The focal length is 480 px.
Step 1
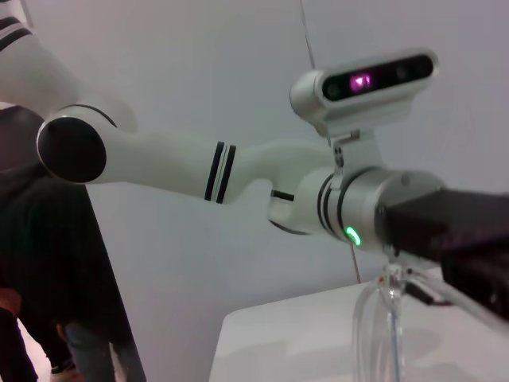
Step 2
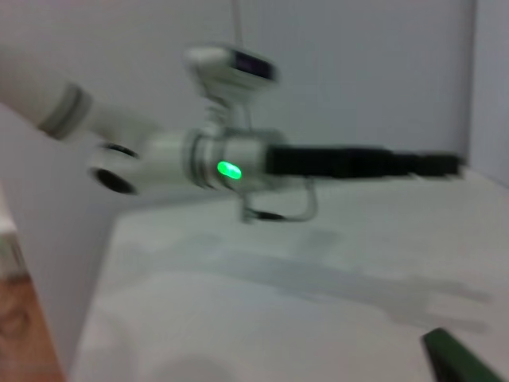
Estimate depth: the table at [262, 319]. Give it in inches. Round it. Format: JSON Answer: {"value_in": 19}
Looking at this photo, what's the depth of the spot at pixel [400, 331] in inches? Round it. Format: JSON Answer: {"value_in": 17}
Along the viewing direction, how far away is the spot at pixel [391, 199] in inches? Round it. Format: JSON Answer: {"value_in": 28}
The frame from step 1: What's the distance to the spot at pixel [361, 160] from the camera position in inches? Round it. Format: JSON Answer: {"value_in": 14}
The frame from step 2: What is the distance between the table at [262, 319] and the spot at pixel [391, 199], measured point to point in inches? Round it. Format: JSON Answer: {"value_in": 12}
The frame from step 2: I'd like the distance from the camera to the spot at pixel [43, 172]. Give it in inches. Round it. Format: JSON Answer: {"value_in": 28}
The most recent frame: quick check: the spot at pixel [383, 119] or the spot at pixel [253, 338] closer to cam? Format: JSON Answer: {"value": "spot at pixel [253, 338]"}
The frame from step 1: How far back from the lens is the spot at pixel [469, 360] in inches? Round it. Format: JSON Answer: {"value_in": 20}
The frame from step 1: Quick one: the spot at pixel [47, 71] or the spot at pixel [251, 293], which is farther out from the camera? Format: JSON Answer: {"value": "spot at pixel [251, 293]"}
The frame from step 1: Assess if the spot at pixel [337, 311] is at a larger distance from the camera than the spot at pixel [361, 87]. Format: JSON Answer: {"value": true}
